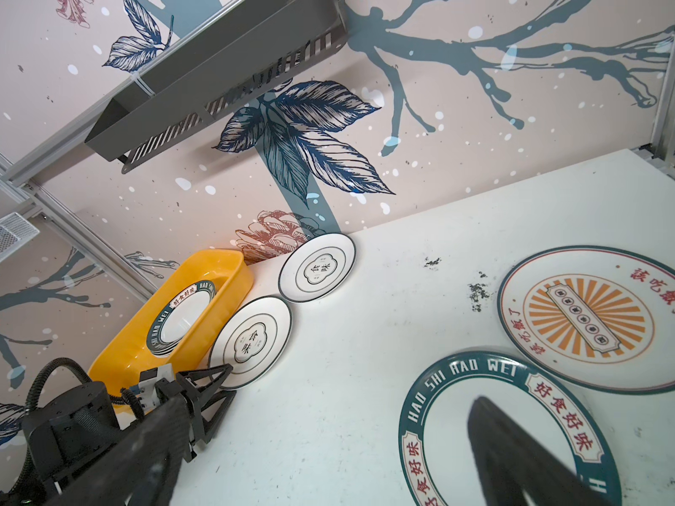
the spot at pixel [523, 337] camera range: 34.1 centimetres
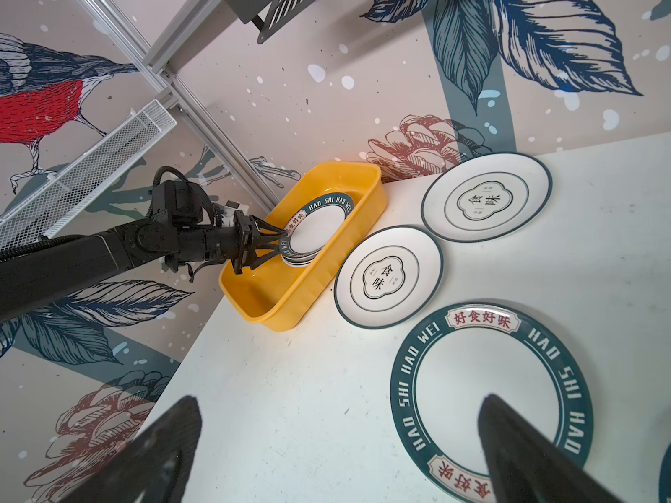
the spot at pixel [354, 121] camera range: 55.4 centimetres
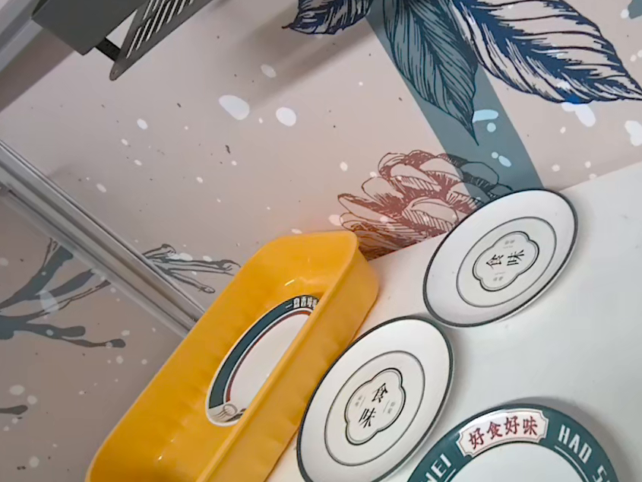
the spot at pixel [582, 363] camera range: 36.4 centimetres
